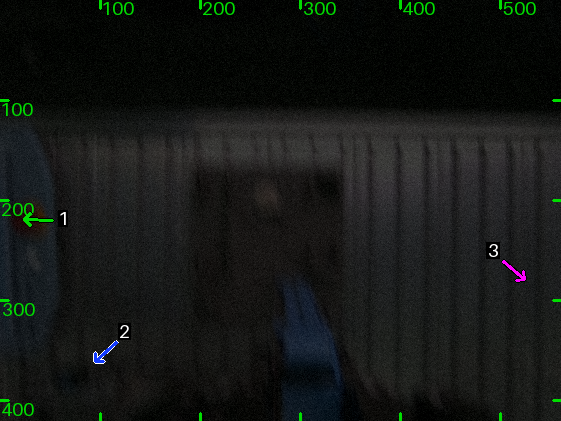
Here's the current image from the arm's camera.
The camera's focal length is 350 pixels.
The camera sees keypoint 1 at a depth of 416 mm.
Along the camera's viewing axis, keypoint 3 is 481 mm out.
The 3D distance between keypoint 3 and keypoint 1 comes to 662 mm.
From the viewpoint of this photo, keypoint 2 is 474 mm away.
